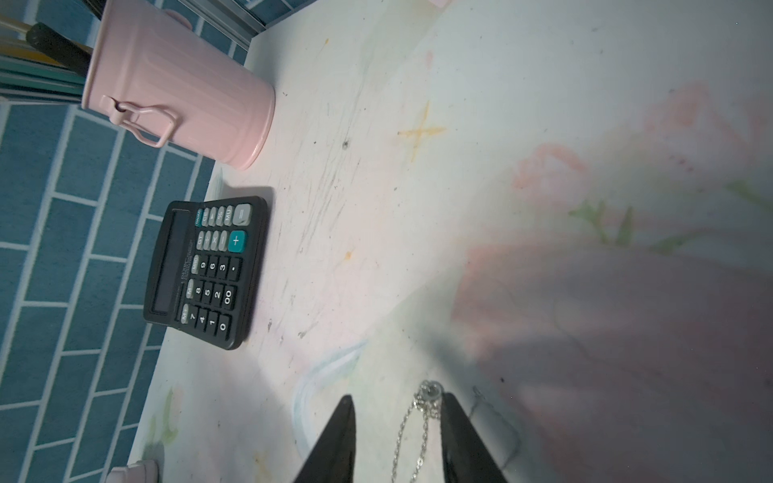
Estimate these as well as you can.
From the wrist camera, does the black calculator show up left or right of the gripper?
left
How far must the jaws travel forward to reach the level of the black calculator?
160mm
